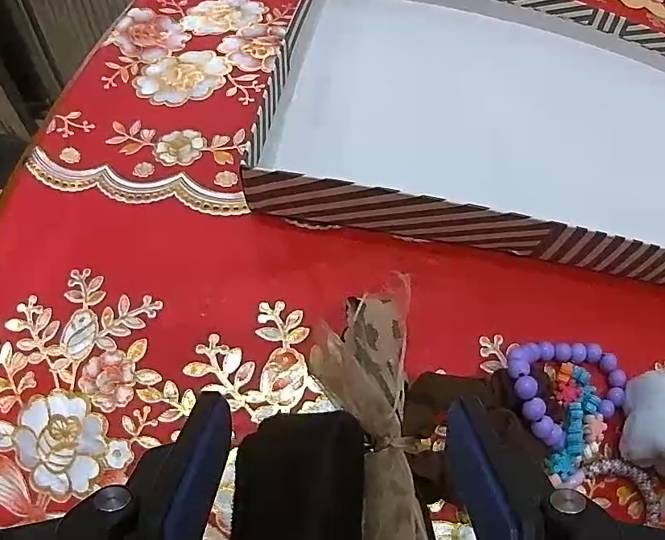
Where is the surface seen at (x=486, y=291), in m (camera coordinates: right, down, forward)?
(0.076, 0.010, 0.237)

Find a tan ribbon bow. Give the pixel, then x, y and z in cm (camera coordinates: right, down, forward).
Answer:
(384, 406), at (1.9, 5.0, 17.6)

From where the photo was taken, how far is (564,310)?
0.23m

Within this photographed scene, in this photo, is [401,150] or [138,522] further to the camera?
[401,150]

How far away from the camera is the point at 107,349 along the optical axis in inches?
8.54

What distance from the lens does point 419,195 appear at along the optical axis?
21.4 centimetres

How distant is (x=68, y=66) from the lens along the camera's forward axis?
1.06 metres

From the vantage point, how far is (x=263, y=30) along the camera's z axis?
0.33m

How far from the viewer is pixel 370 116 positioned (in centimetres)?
28.5

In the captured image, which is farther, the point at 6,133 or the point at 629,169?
the point at 6,133

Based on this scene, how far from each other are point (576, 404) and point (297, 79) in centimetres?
24.4

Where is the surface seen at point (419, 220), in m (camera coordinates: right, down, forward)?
(0.041, -0.024, 0.230)

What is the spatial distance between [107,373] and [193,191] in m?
0.11

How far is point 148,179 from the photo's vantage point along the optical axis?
263mm

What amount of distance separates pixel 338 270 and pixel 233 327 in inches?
2.24

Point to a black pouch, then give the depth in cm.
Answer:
(291, 534), 14.9 cm

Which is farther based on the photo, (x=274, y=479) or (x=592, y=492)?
(x=592, y=492)

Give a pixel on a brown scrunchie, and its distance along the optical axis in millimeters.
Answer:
(436,397), 187 millimeters

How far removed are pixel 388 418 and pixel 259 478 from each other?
2.03 inches

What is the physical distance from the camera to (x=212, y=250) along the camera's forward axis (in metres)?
0.24
